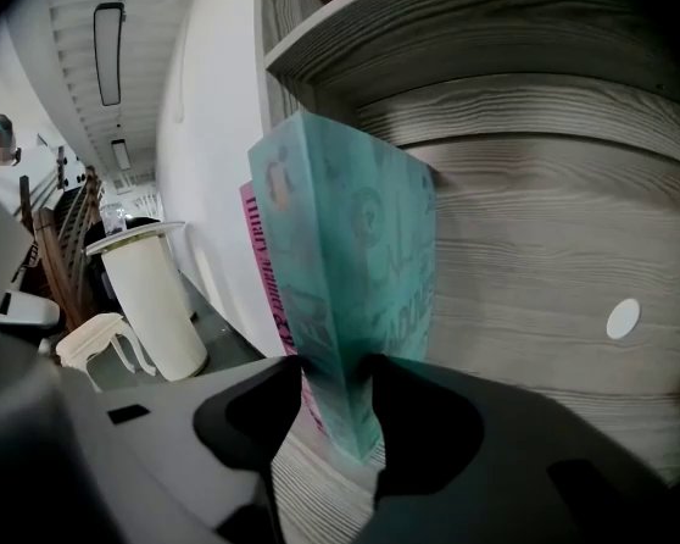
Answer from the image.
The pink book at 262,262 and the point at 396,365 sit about 0.097 metres from each other.
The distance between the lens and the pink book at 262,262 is 0.111 metres.
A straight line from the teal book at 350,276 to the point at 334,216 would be 0.028 metres long.
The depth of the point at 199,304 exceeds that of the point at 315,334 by 1.475 metres.
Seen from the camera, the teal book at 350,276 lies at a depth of 0.084 metres.
